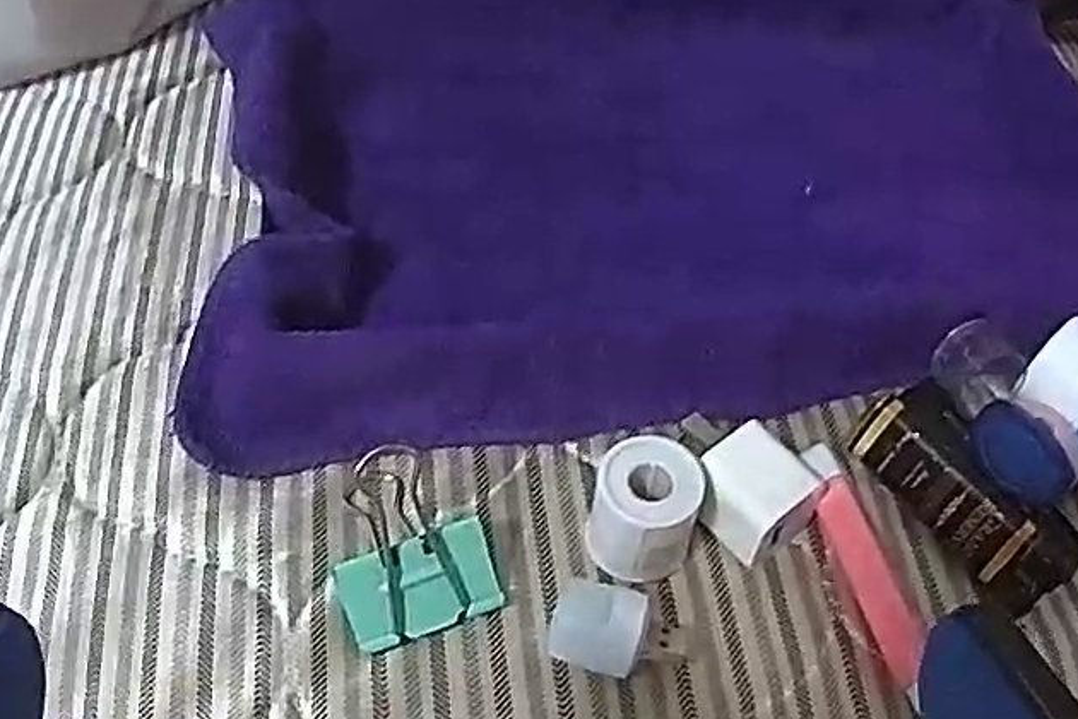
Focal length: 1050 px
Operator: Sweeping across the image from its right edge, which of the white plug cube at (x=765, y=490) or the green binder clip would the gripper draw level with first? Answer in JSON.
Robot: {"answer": "the white plug cube"}
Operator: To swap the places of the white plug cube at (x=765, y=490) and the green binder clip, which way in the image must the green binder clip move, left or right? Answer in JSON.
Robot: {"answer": "right"}
